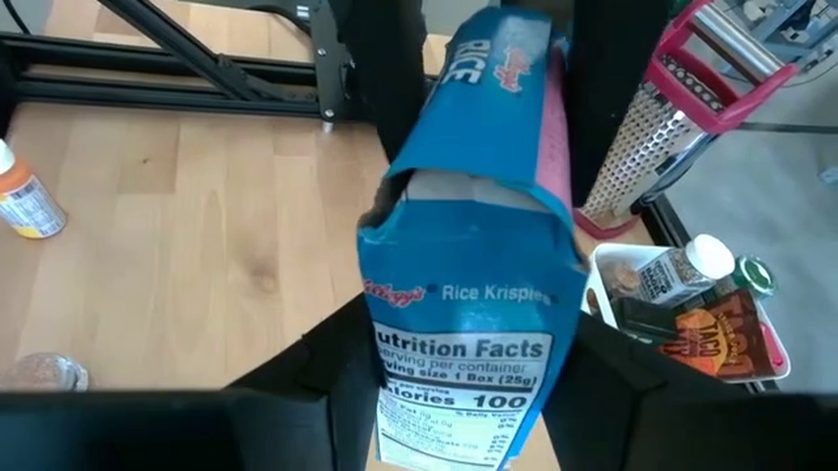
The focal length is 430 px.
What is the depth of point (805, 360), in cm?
170.7
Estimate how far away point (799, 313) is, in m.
1.838
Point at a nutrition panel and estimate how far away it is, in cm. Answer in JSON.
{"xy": [451, 360], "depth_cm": 7.7}
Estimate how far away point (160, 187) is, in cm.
40.9
